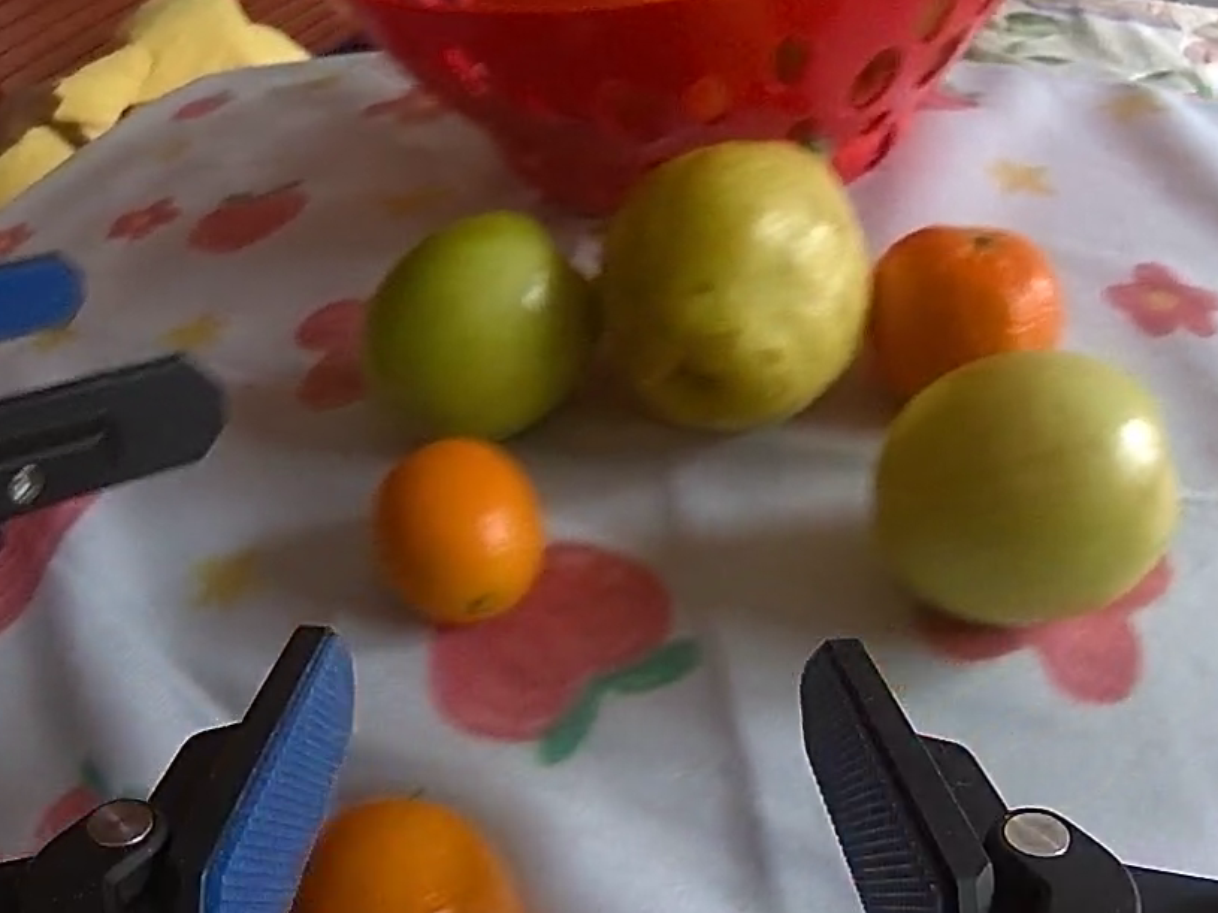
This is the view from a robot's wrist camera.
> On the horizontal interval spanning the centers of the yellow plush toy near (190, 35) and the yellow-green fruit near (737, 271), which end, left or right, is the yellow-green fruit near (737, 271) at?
right
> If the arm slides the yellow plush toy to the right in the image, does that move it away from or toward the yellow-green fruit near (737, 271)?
toward
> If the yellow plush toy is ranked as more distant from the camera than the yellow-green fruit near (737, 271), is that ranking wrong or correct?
correct
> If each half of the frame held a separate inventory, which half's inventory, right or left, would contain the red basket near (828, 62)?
right
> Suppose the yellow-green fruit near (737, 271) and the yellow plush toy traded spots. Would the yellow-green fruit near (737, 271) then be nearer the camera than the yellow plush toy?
no
